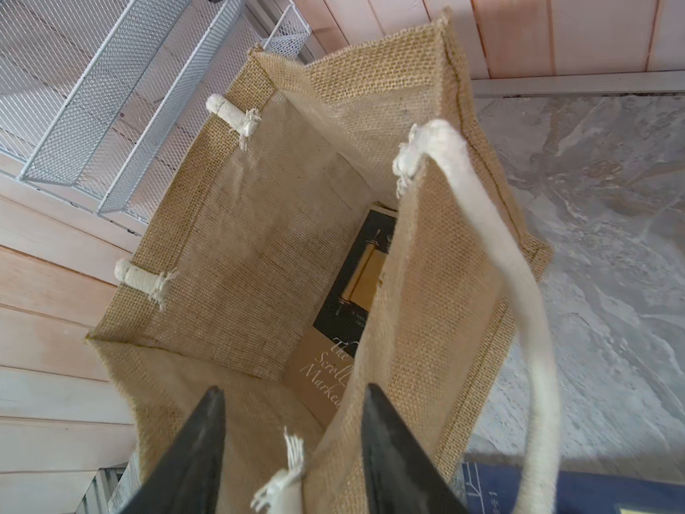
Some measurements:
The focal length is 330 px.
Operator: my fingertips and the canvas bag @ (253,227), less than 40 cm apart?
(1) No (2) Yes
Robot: 2
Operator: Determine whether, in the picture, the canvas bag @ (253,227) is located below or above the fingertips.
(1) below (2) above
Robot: 2
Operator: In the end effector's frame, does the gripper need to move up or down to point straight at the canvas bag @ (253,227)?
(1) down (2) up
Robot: 1
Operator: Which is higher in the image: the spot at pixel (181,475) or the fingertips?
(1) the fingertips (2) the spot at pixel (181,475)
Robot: 1
